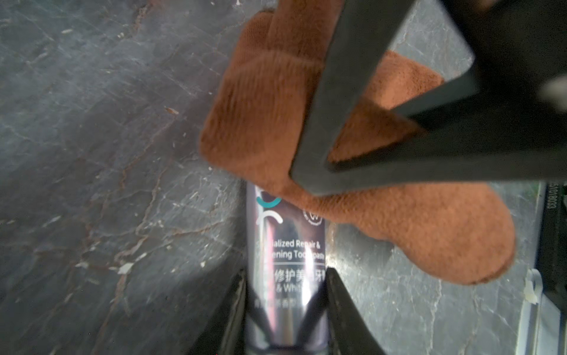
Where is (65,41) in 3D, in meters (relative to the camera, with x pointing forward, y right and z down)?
(0.105, -0.117, -0.065)

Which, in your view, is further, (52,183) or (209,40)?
(209,40)

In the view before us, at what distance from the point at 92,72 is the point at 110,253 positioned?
0.09m

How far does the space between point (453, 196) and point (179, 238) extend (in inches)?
4.55

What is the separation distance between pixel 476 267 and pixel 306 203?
7.7 cm

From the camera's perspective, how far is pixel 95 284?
81 millimetres

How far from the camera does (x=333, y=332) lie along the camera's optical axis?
0.242 feet

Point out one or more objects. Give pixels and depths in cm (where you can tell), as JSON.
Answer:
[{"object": "tabletop", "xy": [107, 154], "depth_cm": 9.6}, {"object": "toothpaste tube", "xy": [288, 252], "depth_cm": 8.3}, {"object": "brown cloth", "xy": [276, 123]}]

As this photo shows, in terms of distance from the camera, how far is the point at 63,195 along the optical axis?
3.41 inches

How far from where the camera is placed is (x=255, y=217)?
90mm

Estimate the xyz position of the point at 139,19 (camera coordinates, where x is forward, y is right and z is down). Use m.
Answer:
(0.122, -0.090, -0.088)

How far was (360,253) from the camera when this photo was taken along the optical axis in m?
0.12

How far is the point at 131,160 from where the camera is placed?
98 mm

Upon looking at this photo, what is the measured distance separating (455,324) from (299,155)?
15.2 cm

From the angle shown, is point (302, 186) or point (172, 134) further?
point (172, 134)

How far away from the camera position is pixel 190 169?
105mm

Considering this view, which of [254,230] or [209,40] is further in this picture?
[209,40]

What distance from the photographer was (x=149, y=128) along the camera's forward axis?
10.5 centimetres
